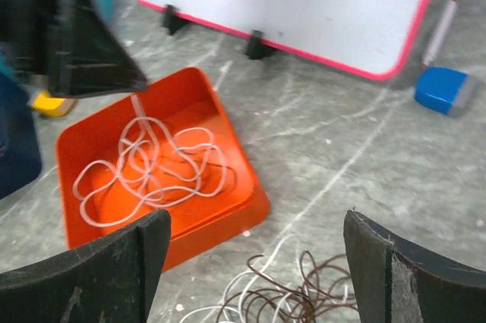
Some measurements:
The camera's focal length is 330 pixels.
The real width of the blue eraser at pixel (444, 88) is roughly 52 mm.
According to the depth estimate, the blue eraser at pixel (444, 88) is 331 mm from the camera.
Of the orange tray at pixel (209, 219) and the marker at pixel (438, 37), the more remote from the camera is the marker.
